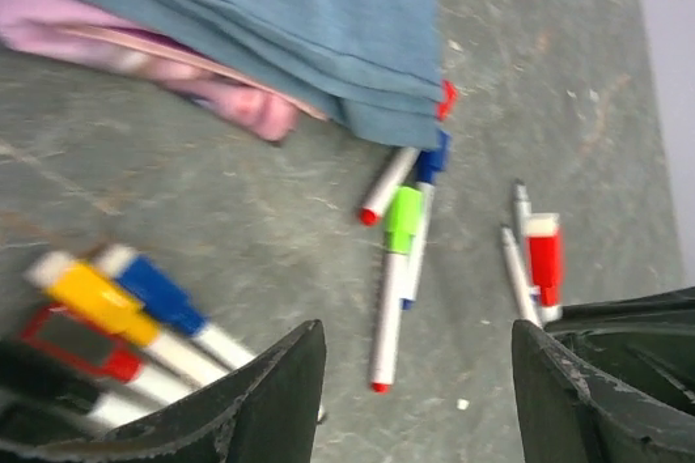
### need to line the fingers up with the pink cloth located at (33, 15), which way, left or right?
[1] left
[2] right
[1]

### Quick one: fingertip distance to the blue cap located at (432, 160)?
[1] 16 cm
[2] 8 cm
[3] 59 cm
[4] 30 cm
[1]

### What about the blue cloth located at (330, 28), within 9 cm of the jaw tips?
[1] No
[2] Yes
[1]

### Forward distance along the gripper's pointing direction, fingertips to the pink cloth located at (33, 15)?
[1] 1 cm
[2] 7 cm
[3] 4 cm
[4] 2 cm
[2]

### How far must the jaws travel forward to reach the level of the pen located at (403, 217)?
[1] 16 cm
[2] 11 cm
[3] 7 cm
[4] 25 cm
[2]

